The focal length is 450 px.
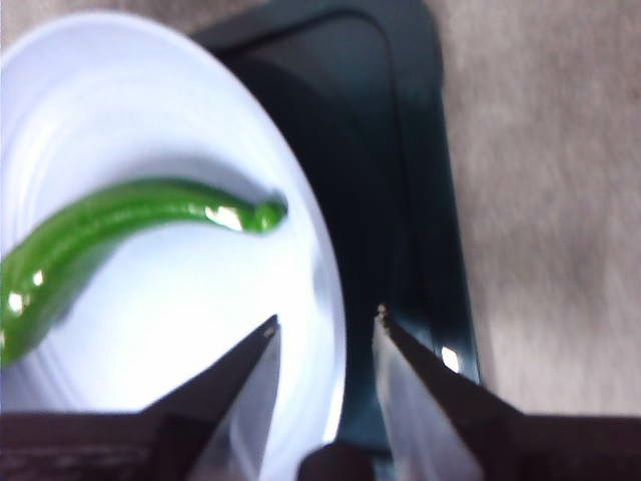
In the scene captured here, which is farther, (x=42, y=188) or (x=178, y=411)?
(x=42, y=188)

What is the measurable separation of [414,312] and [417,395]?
0.158 feet

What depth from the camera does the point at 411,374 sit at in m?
0.095

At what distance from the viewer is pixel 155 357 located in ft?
0.625

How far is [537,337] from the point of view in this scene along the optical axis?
12.9 centimetres

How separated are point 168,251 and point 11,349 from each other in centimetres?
8.1

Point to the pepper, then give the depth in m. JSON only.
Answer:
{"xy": [121, 225], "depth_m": 0.158}

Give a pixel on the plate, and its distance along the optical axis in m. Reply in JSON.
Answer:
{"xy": [151, 332], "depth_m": 0.189}

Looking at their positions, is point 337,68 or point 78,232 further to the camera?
point 78,232

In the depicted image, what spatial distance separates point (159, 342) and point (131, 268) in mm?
33

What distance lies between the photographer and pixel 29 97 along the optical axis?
172 millimetres

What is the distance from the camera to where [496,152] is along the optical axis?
0.125 meters

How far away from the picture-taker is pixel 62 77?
0.165m

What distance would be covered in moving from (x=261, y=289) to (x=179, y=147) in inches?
2.35

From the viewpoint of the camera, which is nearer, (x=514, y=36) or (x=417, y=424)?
(x=417, y=424)

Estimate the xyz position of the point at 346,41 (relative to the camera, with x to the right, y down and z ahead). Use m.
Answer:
(0.005, -0.058, 0.134)

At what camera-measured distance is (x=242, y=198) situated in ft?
0.494

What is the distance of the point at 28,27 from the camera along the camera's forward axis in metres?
0.197

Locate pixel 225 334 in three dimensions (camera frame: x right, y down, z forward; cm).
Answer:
(-3.9, 3.6, 17.1)
